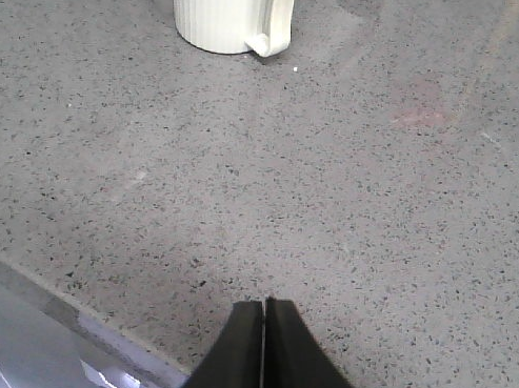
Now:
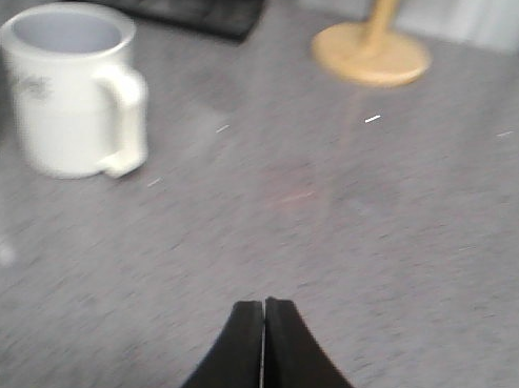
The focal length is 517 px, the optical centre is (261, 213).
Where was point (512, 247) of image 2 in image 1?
out of view
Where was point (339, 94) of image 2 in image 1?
[496, 3]
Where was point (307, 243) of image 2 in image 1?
[445, 153]
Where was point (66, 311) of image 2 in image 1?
[211, 176]
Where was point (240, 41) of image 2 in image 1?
out of view
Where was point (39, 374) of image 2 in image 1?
[187, 225]
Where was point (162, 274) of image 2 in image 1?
[299, 158]
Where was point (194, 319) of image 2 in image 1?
[327, 204]
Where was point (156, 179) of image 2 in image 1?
[298, 66]
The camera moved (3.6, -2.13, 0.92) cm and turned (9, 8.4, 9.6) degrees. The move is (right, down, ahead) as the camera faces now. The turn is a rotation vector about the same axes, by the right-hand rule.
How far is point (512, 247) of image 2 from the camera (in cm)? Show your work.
Same point in image 1: out of view, so can't triangulate
Estimated depth ≈ 39.8 cm
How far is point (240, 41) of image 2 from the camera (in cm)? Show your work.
Same point in image 1: out of view, so can't triangulate
Estimated depth ≈ 60.0 cm
